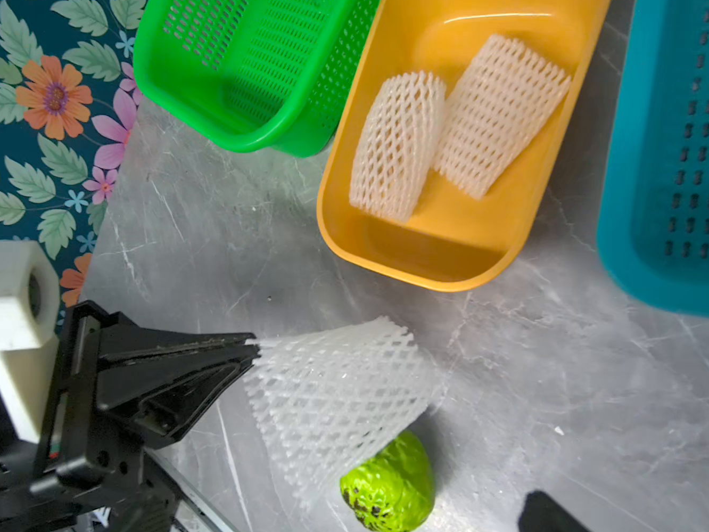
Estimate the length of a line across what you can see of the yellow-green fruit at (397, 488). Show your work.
Real size ~ 6.4 cm
Edges: (357, 519), (430, 464)
Size in the image = sqrt((430 - 357)**2 + (519 - 464)**2) = 91 px
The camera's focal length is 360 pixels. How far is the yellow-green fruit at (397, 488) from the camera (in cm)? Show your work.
Distance = focal length * real size / size in the image = 360 * 6.4 / 91 = 25.3 cm
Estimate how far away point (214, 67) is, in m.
0.449
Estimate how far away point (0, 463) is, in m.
0.179
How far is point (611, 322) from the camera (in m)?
0.251
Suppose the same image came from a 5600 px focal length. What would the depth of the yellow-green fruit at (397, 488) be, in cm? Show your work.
Distance = focal length * real size / size in the image = 5600 * 6.4 / 91 = 393.8 cm
